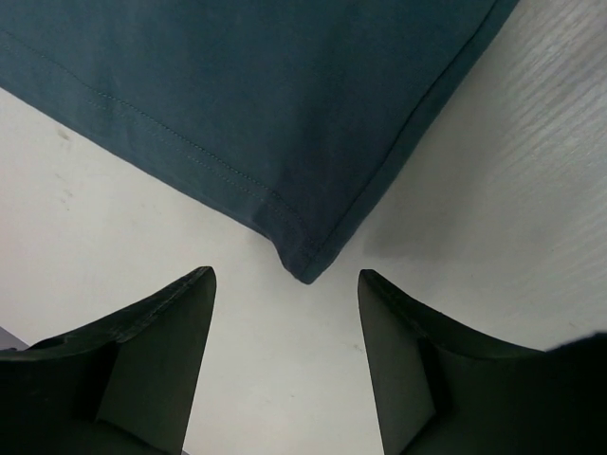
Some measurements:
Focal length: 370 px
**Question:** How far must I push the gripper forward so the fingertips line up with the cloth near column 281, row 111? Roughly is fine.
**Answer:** About 4 cm

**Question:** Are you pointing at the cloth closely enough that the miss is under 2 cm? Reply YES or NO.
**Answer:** NO

